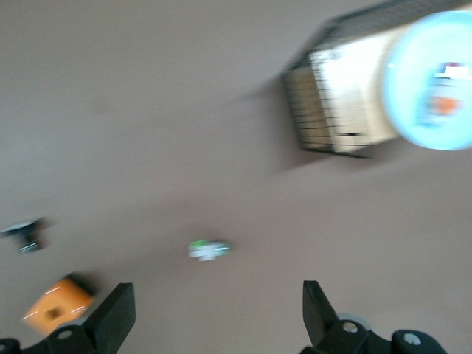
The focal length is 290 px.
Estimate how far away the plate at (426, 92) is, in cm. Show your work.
Real size ≈ 17.2 cm
Edge pixels: (427, 16), (427, 147)
Apparent size = 147 - 16 = 131 px
Depth = focal length × real size / apparent size = 290 × 17.2 / 131 = 38.1 cm
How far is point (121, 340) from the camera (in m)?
0.13
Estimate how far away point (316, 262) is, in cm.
61.5
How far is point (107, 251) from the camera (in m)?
0.58
